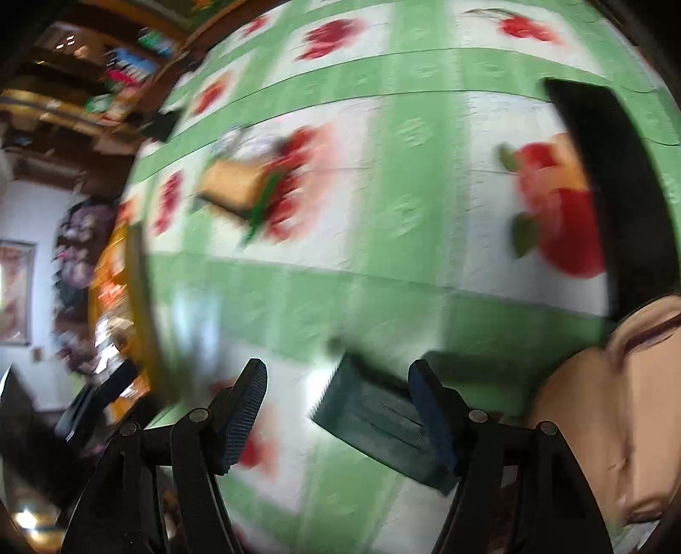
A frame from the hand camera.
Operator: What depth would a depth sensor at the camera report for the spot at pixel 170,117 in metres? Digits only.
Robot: 0.303
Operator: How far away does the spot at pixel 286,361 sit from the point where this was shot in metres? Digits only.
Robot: 0.164
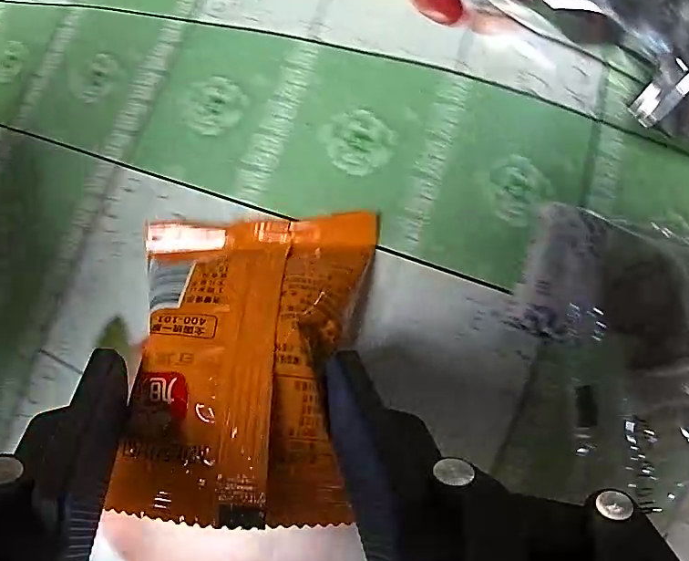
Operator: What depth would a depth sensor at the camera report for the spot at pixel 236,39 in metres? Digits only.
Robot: 0.175
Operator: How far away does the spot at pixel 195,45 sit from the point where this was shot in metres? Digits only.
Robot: 0.177
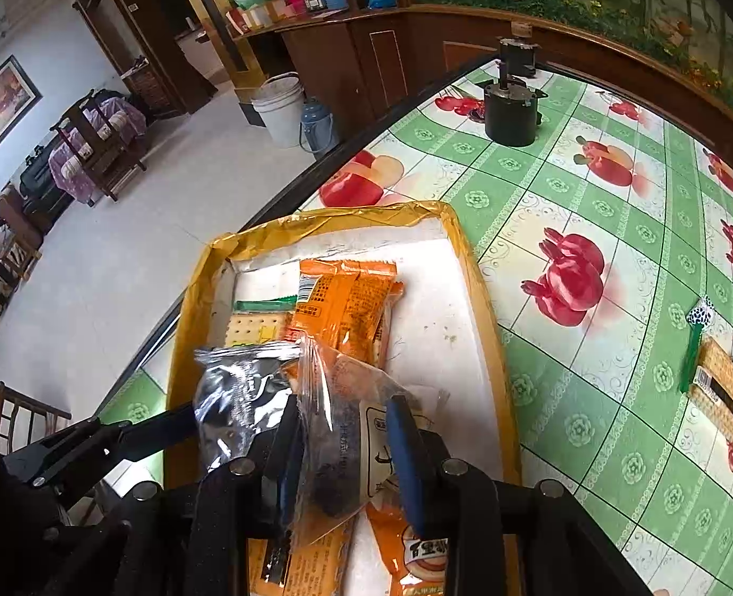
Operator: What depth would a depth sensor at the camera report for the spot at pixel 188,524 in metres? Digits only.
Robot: 0.059
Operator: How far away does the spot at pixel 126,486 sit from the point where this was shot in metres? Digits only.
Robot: 0.180
